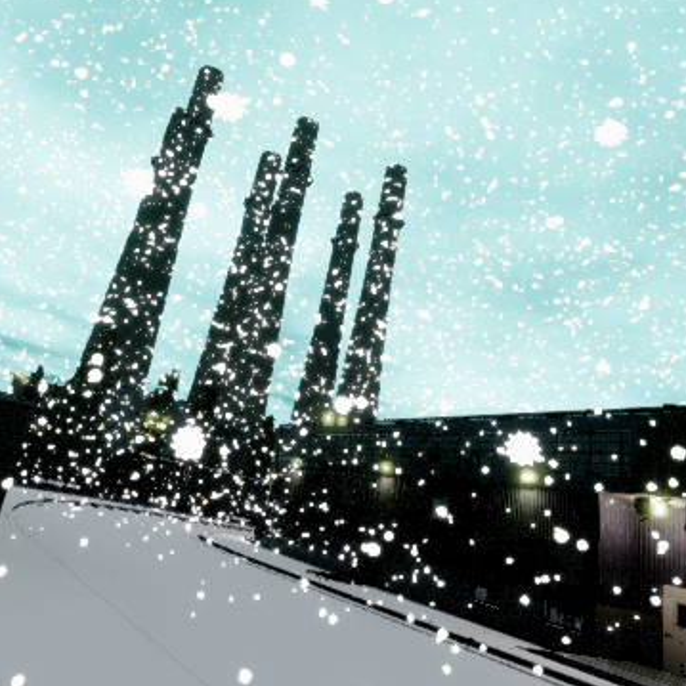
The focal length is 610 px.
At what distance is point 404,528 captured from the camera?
1153 inches

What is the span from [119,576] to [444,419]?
15.8 m

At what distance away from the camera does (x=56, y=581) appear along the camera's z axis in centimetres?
1382

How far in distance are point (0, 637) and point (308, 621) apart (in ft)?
34.3

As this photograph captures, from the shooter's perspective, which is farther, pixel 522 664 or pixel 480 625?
pixel 480 625

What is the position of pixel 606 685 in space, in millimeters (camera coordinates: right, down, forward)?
(6688, 8709, 16995)

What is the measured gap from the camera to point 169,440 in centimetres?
7955

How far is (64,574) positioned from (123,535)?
16.5 meters

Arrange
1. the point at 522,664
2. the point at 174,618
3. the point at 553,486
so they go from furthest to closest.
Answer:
the point at 553,486 > the point at 522,664 > the point at 174,618

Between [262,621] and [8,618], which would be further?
[262,621]

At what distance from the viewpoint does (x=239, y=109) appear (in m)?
3.12

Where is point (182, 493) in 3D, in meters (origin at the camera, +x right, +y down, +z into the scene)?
(-17.59, 16.12, 66.58)

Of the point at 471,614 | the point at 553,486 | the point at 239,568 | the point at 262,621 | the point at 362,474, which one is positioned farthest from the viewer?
the point at 362,474

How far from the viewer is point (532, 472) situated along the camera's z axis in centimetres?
2395

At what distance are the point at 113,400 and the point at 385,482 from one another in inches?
2256

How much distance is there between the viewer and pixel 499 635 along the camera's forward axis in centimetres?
2236

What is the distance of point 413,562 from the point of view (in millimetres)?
28114

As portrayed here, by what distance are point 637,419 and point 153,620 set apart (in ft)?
52.9

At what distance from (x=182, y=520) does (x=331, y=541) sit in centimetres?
2746

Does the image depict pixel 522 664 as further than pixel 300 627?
Yes

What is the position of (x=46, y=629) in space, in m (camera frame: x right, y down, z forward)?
(-4.75, 4.53, 9.83)

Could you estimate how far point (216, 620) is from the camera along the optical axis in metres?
15.2

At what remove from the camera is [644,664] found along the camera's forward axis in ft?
68.7
